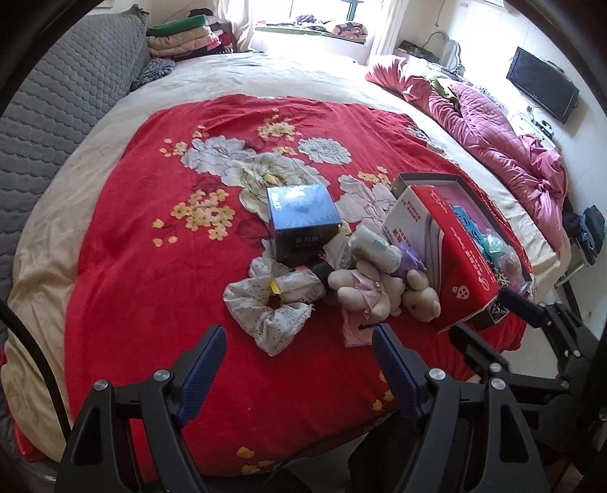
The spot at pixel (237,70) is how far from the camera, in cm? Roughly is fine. 77 cm.
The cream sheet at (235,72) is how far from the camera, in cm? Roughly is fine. 75 cm.
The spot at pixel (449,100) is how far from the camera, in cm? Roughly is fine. 73 cm.
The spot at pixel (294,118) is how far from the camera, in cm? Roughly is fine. 49 cm.
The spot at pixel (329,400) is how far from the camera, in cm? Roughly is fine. 21 cm.
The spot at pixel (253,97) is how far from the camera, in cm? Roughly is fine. 51 cm.
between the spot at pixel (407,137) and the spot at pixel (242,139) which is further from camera The spot at pixel (407,137).
